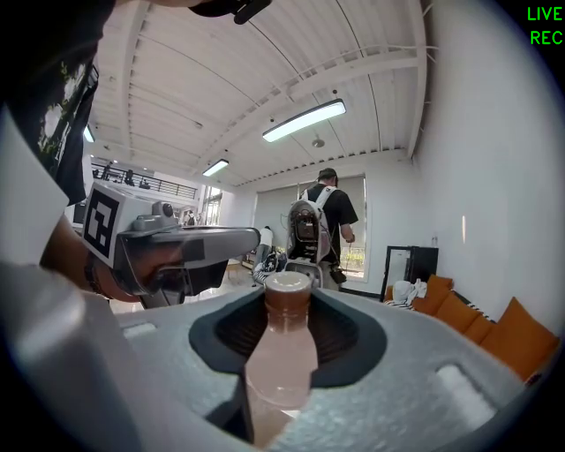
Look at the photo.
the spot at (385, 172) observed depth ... 2.39 metres
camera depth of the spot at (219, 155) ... 3.08 metres
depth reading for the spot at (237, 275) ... 3.43 metres
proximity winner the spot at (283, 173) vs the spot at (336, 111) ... The spot at (336, 111)
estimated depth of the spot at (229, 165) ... 3.65 metres
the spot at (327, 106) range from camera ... 1.23 metres
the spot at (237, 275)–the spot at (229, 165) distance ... 3.23 metres
